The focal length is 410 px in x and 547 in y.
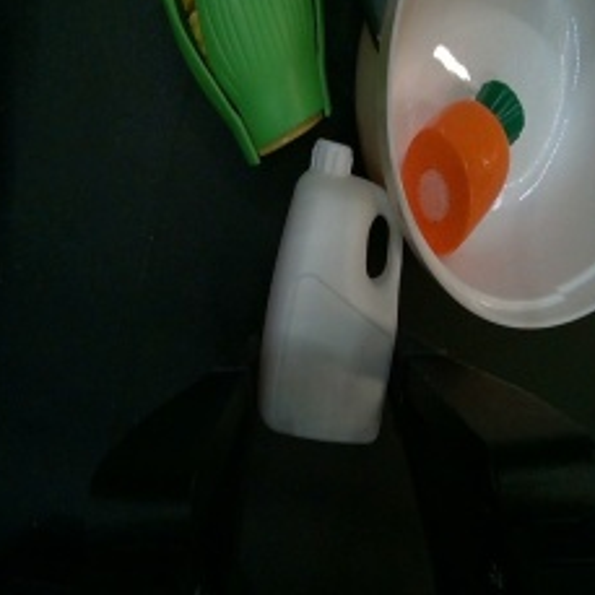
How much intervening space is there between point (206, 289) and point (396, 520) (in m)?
0.12

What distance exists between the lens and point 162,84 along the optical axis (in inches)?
4.87

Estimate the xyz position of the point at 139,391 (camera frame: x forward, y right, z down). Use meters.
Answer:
(0.148, -0.058, 0.025)

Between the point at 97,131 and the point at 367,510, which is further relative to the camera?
the point at 367,510

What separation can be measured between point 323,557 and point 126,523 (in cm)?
13.4

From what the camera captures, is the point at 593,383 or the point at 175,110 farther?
the point at 593,383

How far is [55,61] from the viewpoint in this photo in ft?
0.39

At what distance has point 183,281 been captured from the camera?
0.14 meters

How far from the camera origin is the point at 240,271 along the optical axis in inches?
5.59

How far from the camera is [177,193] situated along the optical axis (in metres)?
0.13

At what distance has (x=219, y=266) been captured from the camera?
0.14 m

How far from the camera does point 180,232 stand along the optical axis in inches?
5.34

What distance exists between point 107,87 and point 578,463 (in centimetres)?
13.7

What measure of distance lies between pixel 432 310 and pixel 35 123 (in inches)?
5.66

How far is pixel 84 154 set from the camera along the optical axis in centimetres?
12.5

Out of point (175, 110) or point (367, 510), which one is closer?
point (175, 110)

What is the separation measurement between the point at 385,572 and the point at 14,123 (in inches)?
7.83

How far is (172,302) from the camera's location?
0.464 ft

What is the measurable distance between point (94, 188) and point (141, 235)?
0.058ft

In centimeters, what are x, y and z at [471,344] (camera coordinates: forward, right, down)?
(16.6, 7.1, 1.4)

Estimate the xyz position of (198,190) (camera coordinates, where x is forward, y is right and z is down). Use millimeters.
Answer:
(133, -32, -26)
